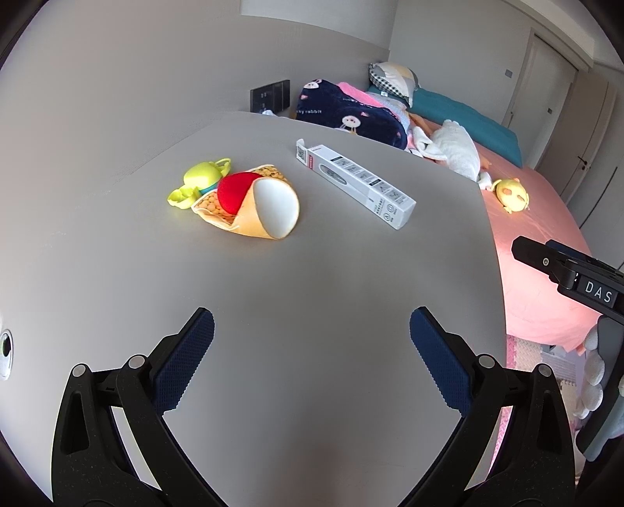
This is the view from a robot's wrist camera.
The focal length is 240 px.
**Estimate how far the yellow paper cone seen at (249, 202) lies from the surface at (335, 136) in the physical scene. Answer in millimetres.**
Straight line: 259 mm.

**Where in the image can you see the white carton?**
(355, 183)

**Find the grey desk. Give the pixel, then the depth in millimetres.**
(312, 280), 187 mm

